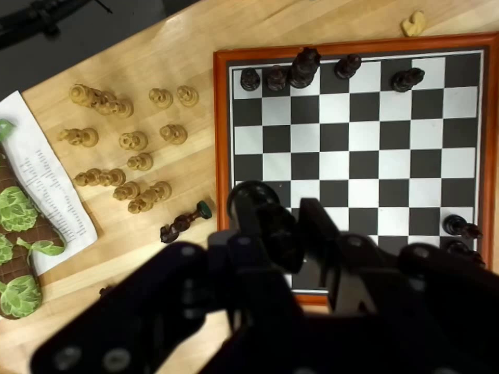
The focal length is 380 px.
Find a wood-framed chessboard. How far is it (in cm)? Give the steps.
Pixel: (351, 143)
Endpoints: (215, 141), (496, 150)
Apparent size = sqrt((496 - 215)^2 + (150 - 141)^2) = 281 px
Actual size: about 37.4 cm
Distance = focal length * actual size / apparent size = 380 * 37.4 / 281 = 50.6 cm
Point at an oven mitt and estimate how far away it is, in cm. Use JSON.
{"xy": [4, 229], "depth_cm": 62.4}
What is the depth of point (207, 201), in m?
0.59
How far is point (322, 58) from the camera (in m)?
0.52
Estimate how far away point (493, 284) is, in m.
0.10
